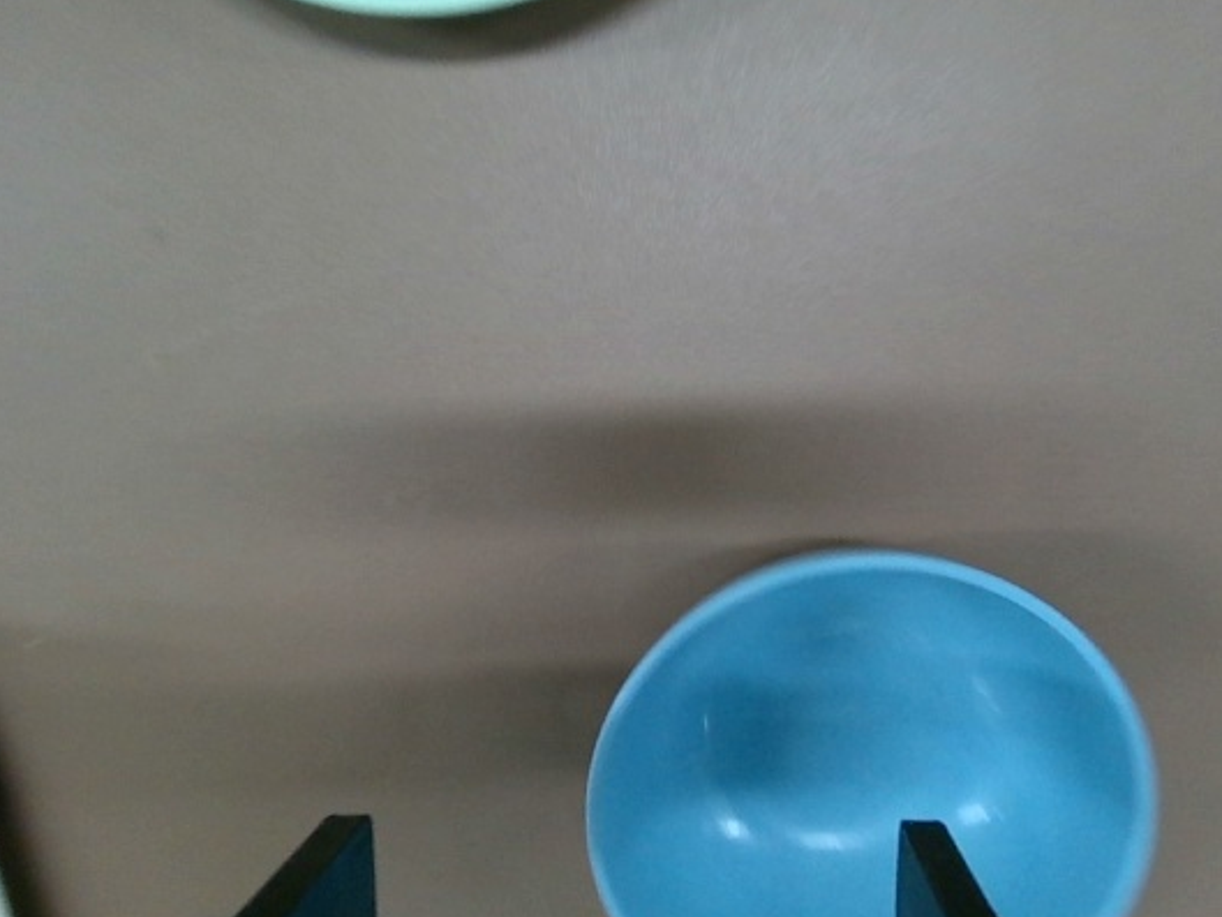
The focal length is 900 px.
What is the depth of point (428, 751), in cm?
27.0
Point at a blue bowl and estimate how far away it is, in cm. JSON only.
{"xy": [874, 865], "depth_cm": 25.9}
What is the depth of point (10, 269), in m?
0.24
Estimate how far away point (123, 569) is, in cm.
25.9
